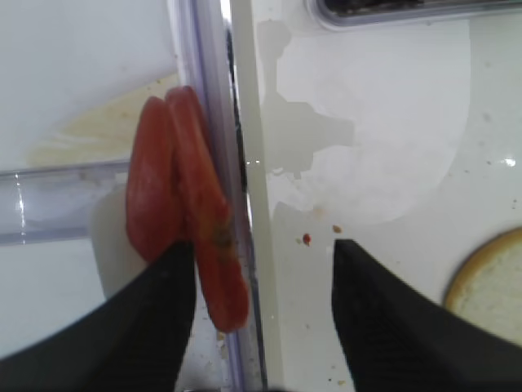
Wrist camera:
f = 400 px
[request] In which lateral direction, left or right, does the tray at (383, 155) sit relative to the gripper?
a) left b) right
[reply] b
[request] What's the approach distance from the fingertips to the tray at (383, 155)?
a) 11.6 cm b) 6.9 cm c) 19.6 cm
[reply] b
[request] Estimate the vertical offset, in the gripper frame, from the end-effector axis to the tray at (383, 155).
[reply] 1.3 cm up
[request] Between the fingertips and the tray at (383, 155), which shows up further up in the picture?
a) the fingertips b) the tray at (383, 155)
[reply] b
